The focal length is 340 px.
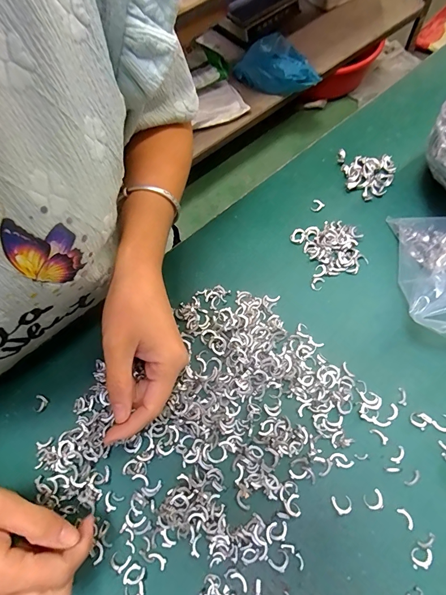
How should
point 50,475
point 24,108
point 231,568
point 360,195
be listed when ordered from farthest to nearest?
1. point 360,195
2. point 50,475
3. point 231,568
4. point 24,108

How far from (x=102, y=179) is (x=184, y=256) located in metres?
0.146

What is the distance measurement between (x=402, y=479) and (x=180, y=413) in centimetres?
18.3

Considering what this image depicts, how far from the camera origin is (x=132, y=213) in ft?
0.936

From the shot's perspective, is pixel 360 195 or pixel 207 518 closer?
pixel 207 518

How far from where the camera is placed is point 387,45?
1525 millimetres

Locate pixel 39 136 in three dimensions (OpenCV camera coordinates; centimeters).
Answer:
(-9.6, -8.4, 17.8)

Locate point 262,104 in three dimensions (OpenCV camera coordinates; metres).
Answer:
(0.134, -0.657, 1.164)

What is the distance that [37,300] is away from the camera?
22.0 cm

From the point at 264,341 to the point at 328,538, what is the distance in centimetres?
15.5

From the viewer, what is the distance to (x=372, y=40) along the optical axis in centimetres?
127.1

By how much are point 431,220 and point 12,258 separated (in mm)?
355

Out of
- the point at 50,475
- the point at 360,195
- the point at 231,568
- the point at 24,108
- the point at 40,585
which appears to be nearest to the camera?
the point at 24,108

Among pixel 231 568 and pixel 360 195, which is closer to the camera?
pixel 231 568

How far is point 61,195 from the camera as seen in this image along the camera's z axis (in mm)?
192

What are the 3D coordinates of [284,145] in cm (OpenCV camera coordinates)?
(25.0, -61.8, 138.9)

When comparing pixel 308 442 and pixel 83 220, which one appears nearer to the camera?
pixel 83 220

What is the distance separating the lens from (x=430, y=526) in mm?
253

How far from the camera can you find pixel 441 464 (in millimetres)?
269

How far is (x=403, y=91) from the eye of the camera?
1.404ft

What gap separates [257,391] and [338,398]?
69mm

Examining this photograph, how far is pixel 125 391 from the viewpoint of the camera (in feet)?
0.779

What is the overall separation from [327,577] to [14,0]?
38.5 centimetres
